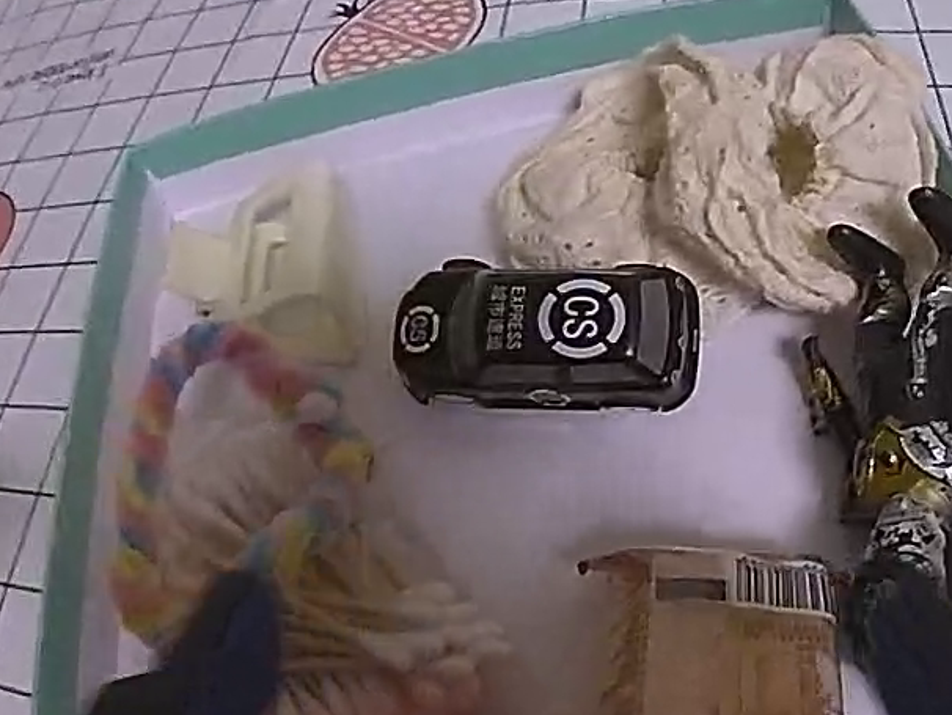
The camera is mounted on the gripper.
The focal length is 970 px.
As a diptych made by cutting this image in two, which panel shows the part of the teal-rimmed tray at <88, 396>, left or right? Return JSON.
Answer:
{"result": "left"}
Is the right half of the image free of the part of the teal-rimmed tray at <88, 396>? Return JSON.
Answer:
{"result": "yes"}
